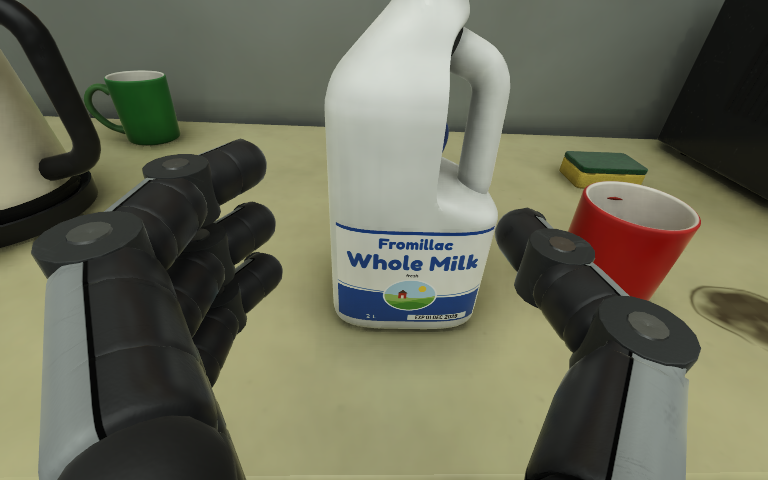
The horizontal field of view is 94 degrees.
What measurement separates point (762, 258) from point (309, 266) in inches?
19.11

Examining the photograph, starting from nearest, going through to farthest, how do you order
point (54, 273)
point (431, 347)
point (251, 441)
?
1. point (54, 273)
2. point (251, 441)
3. point (431, 347)

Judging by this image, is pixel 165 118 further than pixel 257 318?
Yes

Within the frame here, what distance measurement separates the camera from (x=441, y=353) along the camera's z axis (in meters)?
0.272

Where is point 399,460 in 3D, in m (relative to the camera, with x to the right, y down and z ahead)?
(0.009, 0.127, 0.209)

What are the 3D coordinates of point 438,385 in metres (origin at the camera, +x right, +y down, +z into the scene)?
(0.038, 0.100, 0.250)

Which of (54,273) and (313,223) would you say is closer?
(54,273)

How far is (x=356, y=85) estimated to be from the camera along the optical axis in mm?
186

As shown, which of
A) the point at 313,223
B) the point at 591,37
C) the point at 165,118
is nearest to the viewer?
the point at 313,223

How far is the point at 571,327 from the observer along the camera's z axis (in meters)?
0.095

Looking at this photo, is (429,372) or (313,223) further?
(313,223)

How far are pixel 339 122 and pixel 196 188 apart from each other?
117 millimetres

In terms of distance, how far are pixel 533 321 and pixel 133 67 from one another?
75.5 centimetres

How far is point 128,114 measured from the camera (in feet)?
1.759

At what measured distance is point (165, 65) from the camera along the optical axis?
63.7cm

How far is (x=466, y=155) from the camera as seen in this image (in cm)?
24.4

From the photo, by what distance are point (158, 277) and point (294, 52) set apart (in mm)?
666

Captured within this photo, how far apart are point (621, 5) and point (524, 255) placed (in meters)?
0.717

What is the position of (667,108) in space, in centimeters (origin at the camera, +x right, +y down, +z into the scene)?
(54.9, -25.5, 70.3)

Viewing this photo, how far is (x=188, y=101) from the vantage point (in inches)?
26.49

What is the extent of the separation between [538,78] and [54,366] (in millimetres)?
766

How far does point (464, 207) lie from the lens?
228 mm

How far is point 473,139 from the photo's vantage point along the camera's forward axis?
23.5cm
